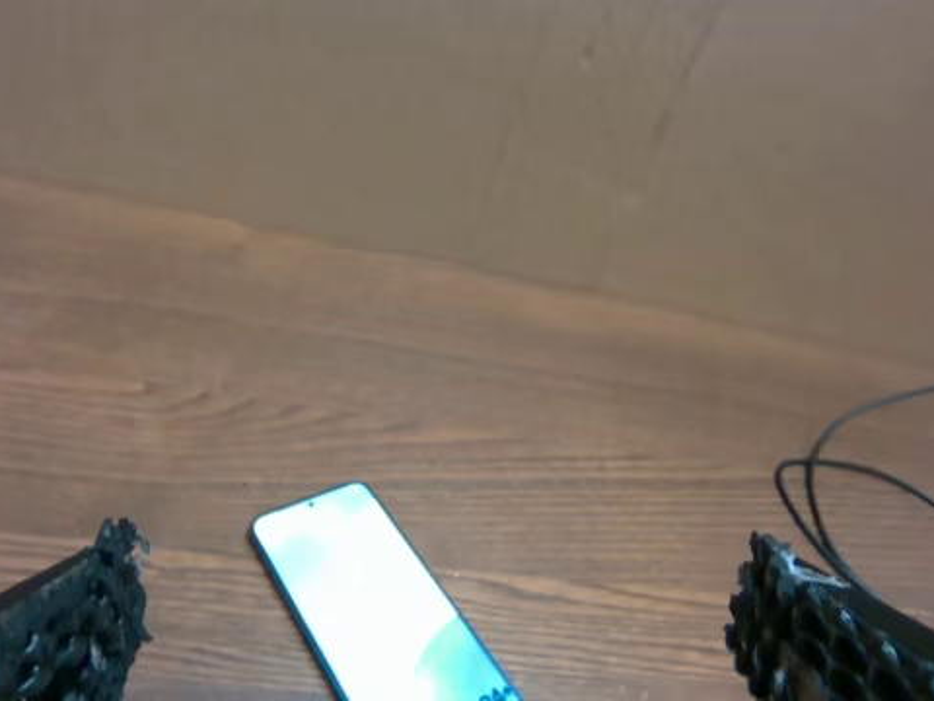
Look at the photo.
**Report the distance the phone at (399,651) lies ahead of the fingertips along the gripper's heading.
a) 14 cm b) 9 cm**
a

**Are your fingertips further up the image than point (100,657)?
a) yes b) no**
a

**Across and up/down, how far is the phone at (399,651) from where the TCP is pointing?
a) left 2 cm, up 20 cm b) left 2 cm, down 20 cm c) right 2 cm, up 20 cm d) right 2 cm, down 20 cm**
b

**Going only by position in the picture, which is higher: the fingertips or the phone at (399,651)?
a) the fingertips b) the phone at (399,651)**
a

